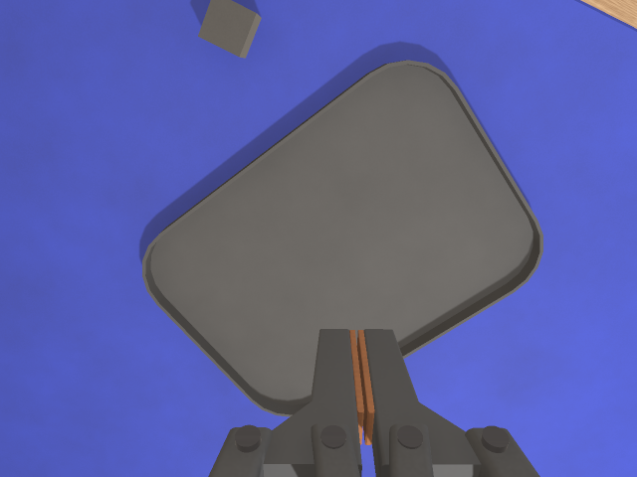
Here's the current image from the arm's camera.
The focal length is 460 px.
Estimate the distance between the camera and the cube at (230, 27). Give it in millimeters. Reply in plain English. Answer: Along the camera's viewing axis, the cube at (230, 27) is 229 millimetres out.
From where the camera stands, is the tray at (347, 236) or the surface at (152, 427) closer? Reply in plain English. Answer: Of the surface at (152, 427) and the tray at (347, 236), the one nearer the lens is the tray at (347, 236).
What's the distance to the surface at (167, 35) from the camera position, in millimeters? Reply in plain English. Answer: Along the camera's viewing axis, the surface at (167, 35) is 250 millimetres out.
Camera distance of the surface at (87, 77), in millimeters? Reply in plain English. Answer: Along the camera's viewing axis, the surface at (87, 77) is 257 millimetres out.
How far does the camera sit from the surface at (193, 11), in millimeters? Reply in plain English. Answer: The distance between the lens and the surface at (193, 11) is 246 millimetres.
Estimate how far from the lens the surface at (4, 11) is. Give it in millimeters. Reply in plain English. Answer: Seen from the camera, the surface at (4, 11) lies at a depth of 246 millimetres.
please estimate depth for the surface at (165, 97)
Give it in millimeters. Reply in plain English. Answer: In camera coordinates, the surface at (165, 97) has a depth of 261 millimetres.
